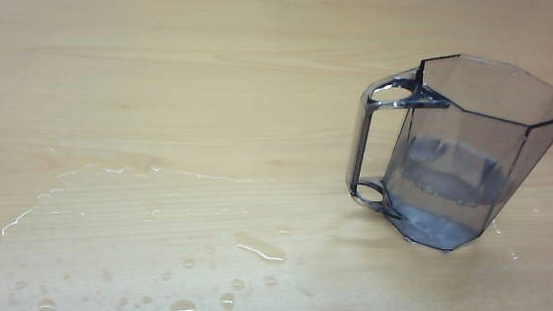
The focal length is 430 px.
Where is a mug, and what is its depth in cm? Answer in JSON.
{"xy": [463, 158], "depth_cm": 24.0}
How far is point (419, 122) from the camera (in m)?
0.246
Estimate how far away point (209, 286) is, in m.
0.250
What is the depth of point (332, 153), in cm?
36.5
